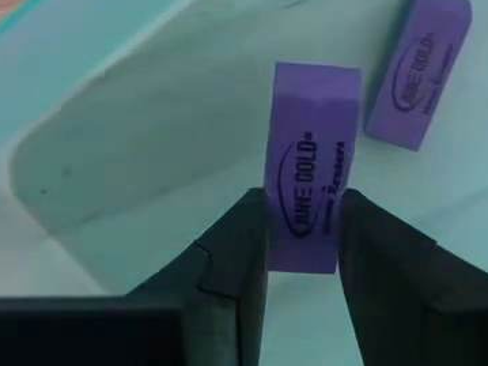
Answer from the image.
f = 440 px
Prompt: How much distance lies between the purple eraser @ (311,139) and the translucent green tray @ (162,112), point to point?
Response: 60 millimeters

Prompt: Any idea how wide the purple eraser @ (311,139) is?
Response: 18 millimeters

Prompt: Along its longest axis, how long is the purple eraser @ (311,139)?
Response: 47 millimeters

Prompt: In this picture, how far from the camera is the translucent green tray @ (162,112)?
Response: 137 millimeters

